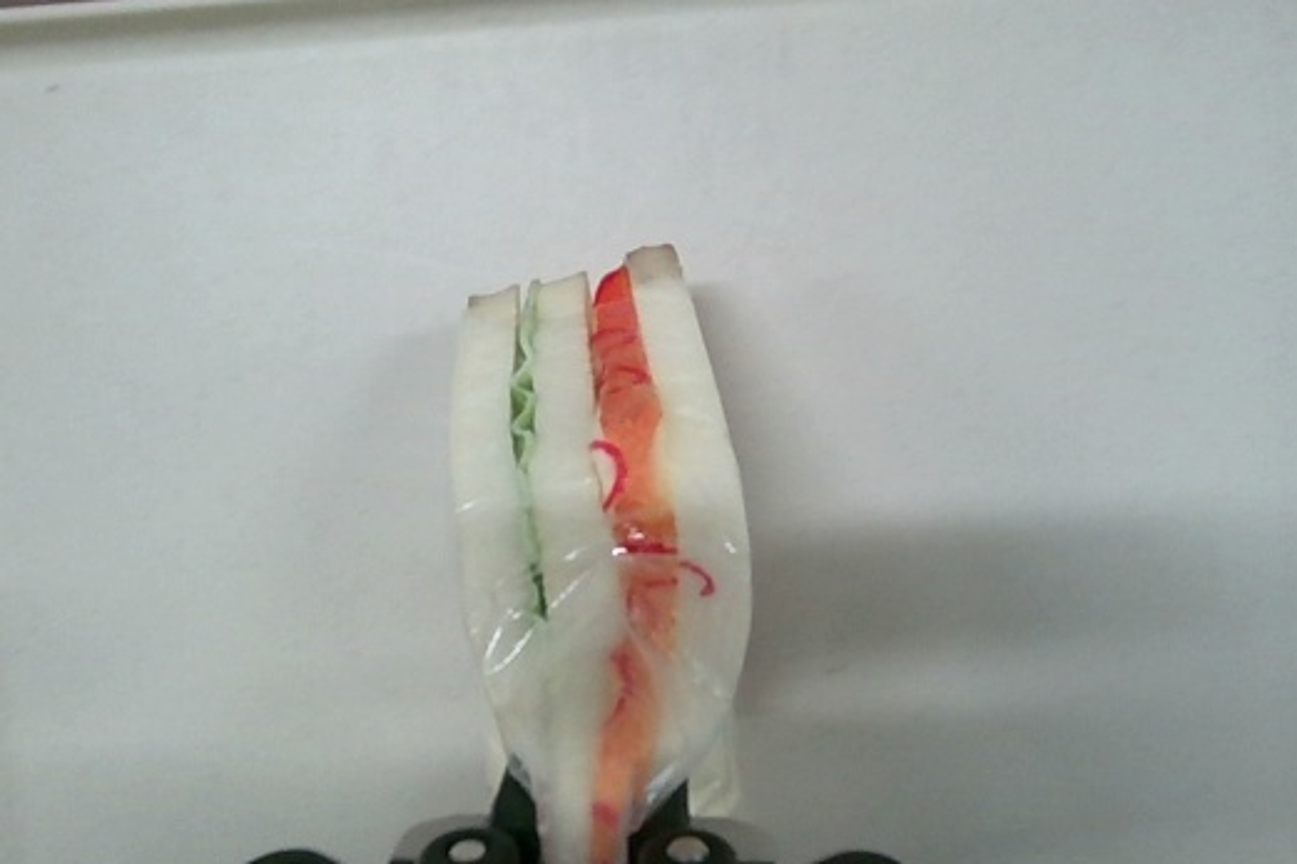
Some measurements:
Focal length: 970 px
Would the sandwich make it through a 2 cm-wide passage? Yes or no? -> no
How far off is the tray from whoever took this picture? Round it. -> about 24 cm
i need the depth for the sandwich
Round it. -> about 16 cm
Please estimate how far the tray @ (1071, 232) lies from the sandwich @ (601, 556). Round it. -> about 15 cm
